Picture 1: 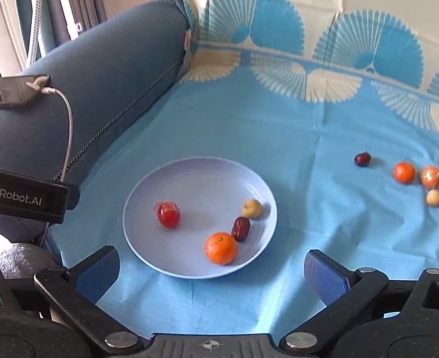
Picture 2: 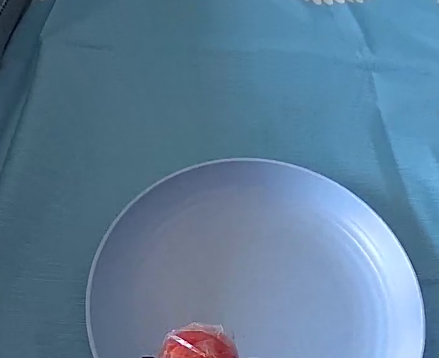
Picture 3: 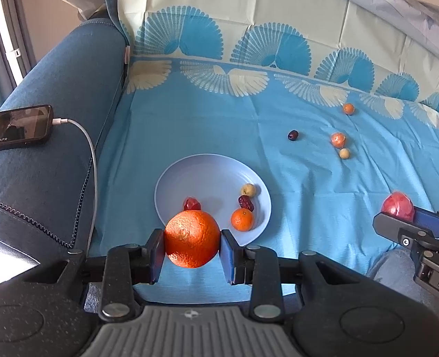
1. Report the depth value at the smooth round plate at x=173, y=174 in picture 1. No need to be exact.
About 45 centimeters.
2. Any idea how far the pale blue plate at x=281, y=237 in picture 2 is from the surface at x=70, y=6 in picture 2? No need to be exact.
About 32 centimeters.
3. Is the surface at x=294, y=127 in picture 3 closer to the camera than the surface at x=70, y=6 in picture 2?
No.
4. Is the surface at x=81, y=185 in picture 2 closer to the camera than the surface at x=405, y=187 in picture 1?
Yes.
